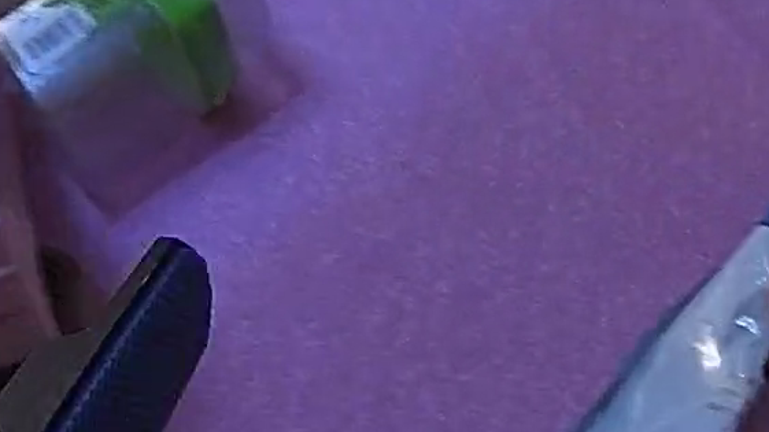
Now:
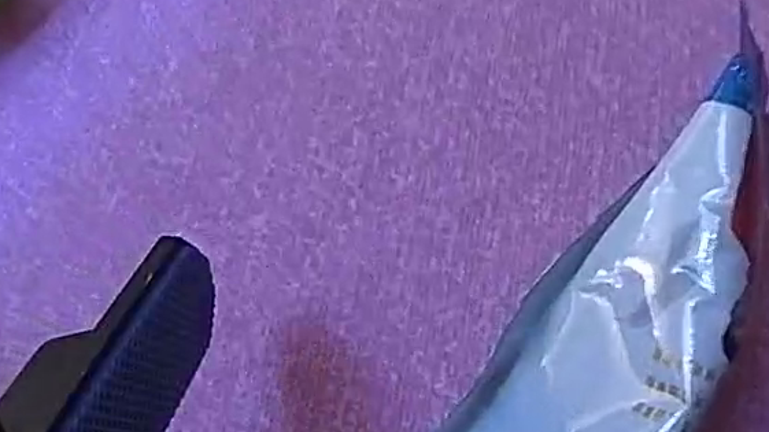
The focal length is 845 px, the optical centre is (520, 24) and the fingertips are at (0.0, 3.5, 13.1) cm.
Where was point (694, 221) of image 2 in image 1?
[747, 297]
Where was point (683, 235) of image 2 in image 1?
[740, 305]
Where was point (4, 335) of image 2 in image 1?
[233, 351]
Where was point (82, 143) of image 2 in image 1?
[301, 216]
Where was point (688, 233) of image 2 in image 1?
[744, 304]
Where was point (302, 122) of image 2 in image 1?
[473, 220]
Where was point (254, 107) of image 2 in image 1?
[437, 205]
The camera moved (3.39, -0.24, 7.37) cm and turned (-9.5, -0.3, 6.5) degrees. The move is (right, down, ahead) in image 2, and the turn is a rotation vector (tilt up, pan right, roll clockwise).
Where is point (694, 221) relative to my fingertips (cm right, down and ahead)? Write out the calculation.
In image 1: (747, 297)
Lens distortion: too large to triangulate
Depth by eye ~ 11.1 cm
Right of the camera ~ 2.4 cm
Down from the camera ~ 2.7 cm
Offset = (right, down, depth) - fingertips = (2.4, 2.7, 11.1) - (0.0, 3.5, 13.1) = (2.4, -0.8, -2.0) cm
Between the fingers? maybe
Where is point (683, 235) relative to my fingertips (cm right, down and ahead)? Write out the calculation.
In image 1: (740, 305)
Lens distortion: too large to triangulate
Depth by eye ~ 11.1 cm
Right of the camera = (x - centre x) * depth / focal length = (683 - 520) * 11.1 / 845 = 2.1 cm
Down from the camera = (y - centre y) * depth / focal length = (235 - 24) * 11.1 / 845 = 2.8 cm
Offset = (right, down, depth) - fingertips = (2.1, 2.8, 11.1) - (0.0, 3.5, 13.1) = (2.1, -0.7, -2.0) cm
Between the fingers? maybe
